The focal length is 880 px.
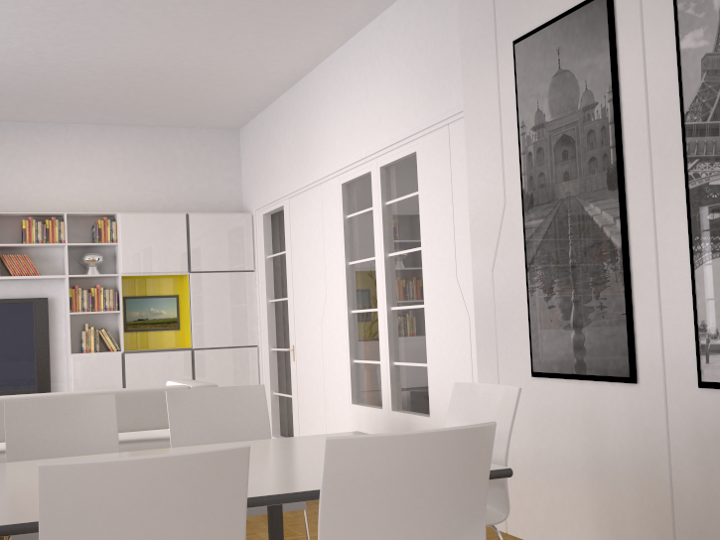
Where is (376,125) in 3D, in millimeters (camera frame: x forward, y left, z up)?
(6742, -125, 1098)

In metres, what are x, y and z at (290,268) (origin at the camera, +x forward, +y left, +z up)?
(8.61, 0.68, 0.01)

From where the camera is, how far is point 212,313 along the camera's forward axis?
946 cm

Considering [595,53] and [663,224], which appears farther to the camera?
[595,53]

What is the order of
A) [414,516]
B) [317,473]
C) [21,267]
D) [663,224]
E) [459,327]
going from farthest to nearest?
[21,267] > [459,327] > [663,224] > [317,473] > [414,516]

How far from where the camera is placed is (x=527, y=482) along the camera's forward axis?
472 cm

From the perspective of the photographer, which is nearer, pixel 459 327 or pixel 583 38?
pixel 583 38

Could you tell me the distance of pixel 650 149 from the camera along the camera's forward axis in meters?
3.86

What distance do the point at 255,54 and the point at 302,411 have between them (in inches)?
132

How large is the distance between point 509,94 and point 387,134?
1860 mm

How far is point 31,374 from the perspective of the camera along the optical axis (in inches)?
349

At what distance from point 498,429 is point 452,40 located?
3.13m

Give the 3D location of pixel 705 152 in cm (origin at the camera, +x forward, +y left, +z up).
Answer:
(355, -135, 46)

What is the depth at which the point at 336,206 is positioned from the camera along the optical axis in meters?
7.52

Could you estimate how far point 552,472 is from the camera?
452 cm

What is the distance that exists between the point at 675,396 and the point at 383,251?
3.22 meters

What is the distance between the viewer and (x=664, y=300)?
3789 mm

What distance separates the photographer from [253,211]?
972cm

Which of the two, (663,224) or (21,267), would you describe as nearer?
(663,224)

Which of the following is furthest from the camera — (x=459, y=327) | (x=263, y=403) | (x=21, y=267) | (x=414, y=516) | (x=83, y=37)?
(x=21, y=267)

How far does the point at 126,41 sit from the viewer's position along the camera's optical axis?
6.86m

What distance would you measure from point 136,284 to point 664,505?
6818mm

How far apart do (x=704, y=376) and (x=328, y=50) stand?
15.6 ft
